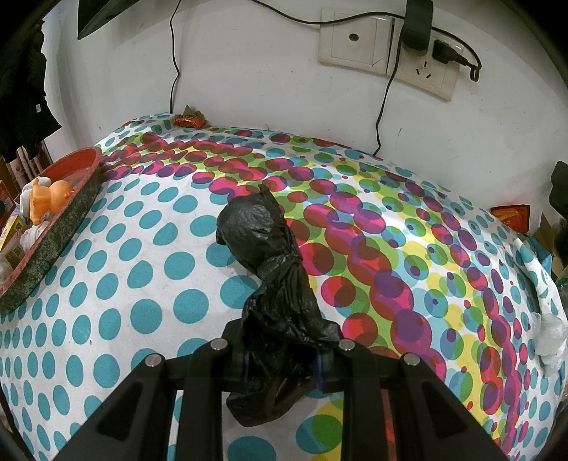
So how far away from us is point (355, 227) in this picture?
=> roughly 176mm
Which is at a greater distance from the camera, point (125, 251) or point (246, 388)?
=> point (125, 251)
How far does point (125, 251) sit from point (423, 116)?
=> roughly 351mm
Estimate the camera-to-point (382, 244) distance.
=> roughly 165mm
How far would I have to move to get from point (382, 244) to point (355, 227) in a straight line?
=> roughly 27mm
